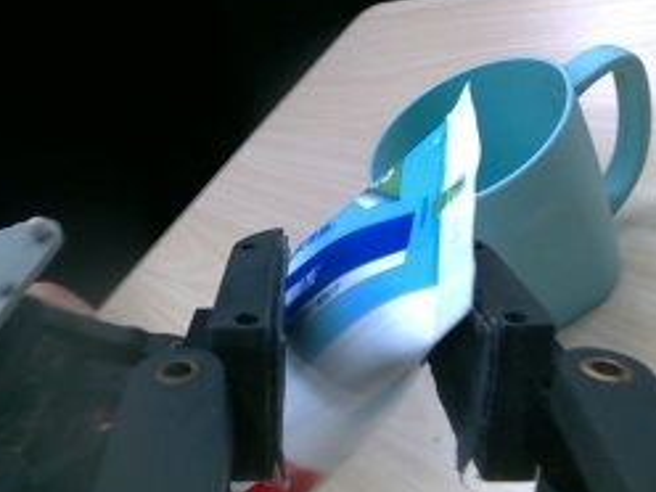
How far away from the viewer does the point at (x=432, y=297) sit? 9 cm
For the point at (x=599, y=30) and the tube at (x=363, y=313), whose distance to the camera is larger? the point at (x=599, y=30)
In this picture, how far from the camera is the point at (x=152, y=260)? 57 cm
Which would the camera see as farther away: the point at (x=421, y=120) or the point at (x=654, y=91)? the point at (x=654, y=91)
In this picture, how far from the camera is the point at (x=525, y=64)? 24 cm
